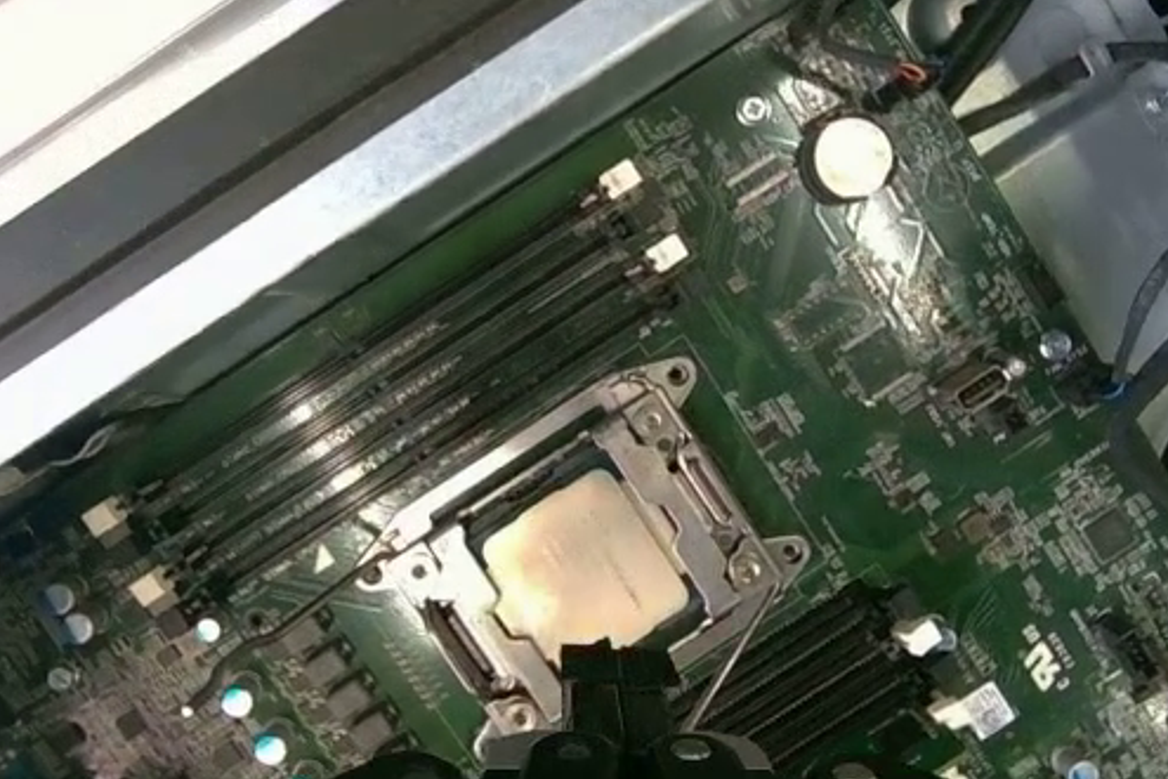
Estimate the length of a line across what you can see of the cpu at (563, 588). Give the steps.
Physical size ≈ 4.5 cm
Endpoints: (508, 627), (650, 529)
Apparent size = sqrt((650 - 508)^2 + (627 - 529)^2) = 173 px
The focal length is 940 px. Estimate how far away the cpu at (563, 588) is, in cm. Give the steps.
Distance from the camera = focal length * physical size / apparent size = 940 * 4.5 / 173 = 24.5 cm
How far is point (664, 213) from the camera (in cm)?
22.7
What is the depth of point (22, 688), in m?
0.245
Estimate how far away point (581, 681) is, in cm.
14.5
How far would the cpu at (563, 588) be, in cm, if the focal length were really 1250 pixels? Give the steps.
Distance from the camera = focal length * physical size / apparent size = 1250 * 4.5 / 173 = 32.5 cm
